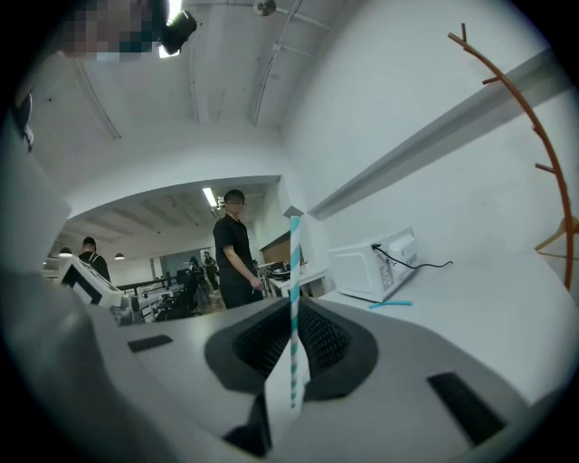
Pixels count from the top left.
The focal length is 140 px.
What is the distance between the camera and pixel (358, 250)?
The camera is separated from pixel (358, 250) by 0.52 meters.
What is the distance between the camera and pixel (376, 260)?
The camera is separated from pixel (376, 260) by 0.47 meters.
What is the distance between the camera and pixel (193, 128)?
The camera is separated from pixel (193, 128) by 1.52 meters.
What is the distance between the camera and pixel (316, 283)?
The camera is separated from pixel (316, 283) by 1.83 meters.
